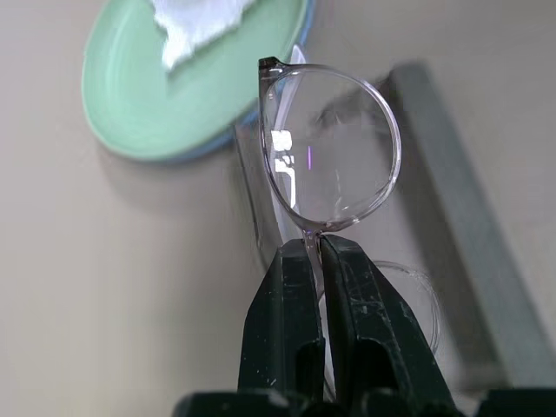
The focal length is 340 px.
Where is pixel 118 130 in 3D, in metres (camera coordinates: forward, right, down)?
(0.255, -0.120, -0.060)

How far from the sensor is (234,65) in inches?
8.86

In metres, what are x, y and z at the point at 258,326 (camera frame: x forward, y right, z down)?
(0.065, -0.004, 0.022)

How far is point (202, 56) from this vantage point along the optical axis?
239 millimetres

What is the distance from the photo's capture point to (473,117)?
16.7 centimetres

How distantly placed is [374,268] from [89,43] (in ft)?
1.004

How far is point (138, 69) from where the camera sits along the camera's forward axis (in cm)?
26.2

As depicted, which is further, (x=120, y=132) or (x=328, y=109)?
(x=120, y=132)

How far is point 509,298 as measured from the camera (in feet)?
0.441

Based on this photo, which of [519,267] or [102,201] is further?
[102,201]

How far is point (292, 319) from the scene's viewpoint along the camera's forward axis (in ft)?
0.213

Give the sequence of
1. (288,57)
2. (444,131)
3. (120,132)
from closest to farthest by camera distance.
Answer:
(444,131), (288,57), (120,132)

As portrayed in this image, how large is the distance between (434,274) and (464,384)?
4.8 centimetres

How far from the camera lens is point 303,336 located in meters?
0.062

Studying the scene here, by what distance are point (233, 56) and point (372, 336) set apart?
0.213 metres

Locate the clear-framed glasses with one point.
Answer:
(334,148)

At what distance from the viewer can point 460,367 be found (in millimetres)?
148

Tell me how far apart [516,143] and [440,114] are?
38 mm
